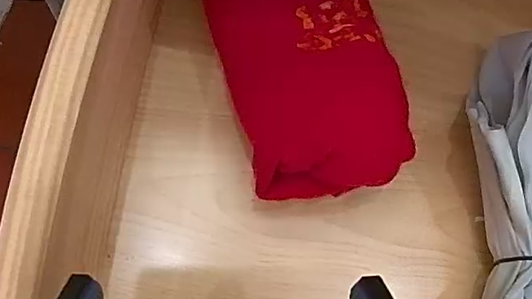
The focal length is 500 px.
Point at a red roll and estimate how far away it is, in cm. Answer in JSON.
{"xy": [311, 73], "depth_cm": 17.2}
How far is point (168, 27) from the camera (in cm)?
22.9
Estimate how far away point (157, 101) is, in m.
0.219
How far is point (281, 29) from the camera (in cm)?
18.2
